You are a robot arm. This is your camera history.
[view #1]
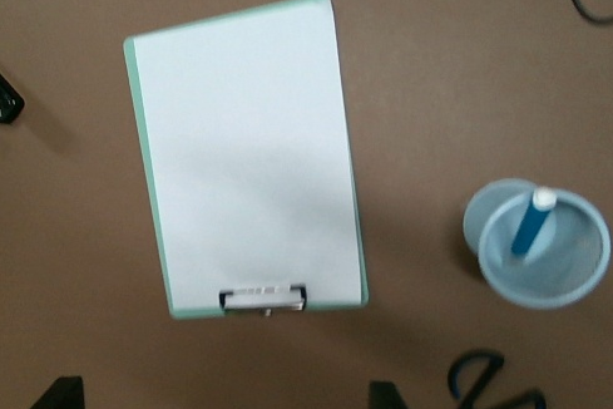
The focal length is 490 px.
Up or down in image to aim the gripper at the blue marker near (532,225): up
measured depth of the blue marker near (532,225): 36.1cm
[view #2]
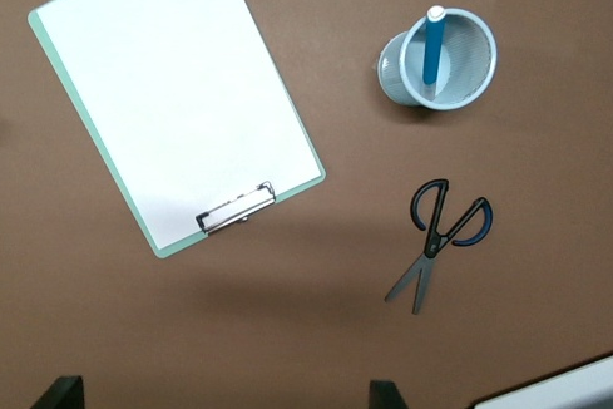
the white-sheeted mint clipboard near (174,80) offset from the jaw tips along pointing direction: 39.7cm
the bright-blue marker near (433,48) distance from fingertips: 39.6cm
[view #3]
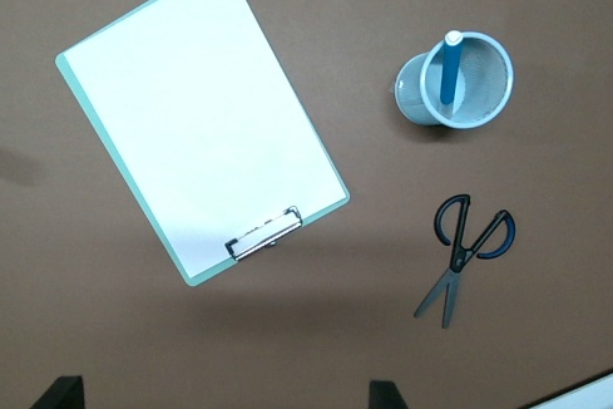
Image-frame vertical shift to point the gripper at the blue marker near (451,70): up
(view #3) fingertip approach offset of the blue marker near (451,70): 32.5cm
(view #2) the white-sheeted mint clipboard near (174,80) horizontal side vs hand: left
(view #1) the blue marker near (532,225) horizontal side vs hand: right
